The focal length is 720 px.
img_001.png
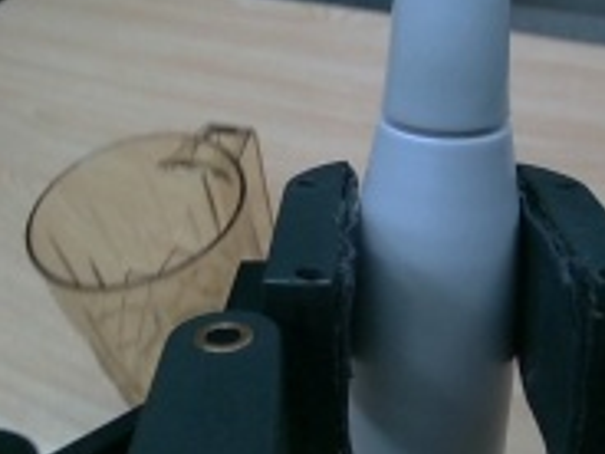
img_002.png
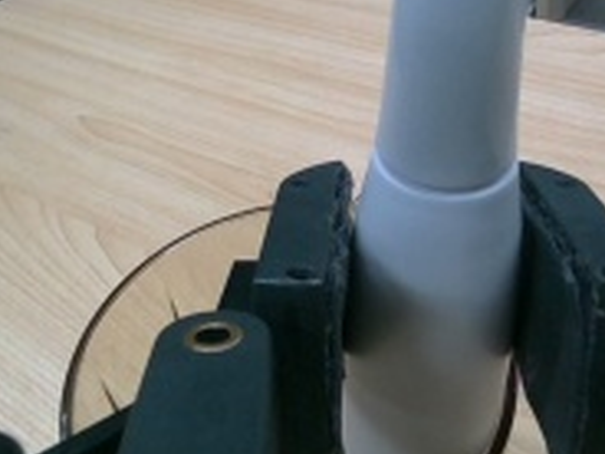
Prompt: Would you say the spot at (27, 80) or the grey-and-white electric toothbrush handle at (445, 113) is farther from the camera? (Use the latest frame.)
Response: the spot at (27, 80)

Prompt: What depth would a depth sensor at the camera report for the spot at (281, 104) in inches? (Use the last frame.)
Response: 14.1 inches

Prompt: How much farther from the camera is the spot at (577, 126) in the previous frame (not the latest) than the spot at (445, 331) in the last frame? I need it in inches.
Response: 11.9 inches

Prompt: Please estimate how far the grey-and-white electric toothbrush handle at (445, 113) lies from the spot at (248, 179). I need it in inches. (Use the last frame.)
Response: 9.6 inches

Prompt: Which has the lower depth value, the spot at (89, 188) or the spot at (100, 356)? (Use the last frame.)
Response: the spot at (100, 356)

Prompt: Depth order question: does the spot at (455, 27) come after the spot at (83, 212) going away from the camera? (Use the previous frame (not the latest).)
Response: no

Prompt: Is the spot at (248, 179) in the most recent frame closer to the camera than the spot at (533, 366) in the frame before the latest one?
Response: no

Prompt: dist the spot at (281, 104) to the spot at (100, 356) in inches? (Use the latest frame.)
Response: 9.3 inches

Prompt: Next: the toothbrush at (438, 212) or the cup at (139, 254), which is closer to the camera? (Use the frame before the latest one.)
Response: the toothbrush

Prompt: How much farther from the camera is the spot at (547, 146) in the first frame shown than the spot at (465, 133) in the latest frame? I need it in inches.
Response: 12.0 inches

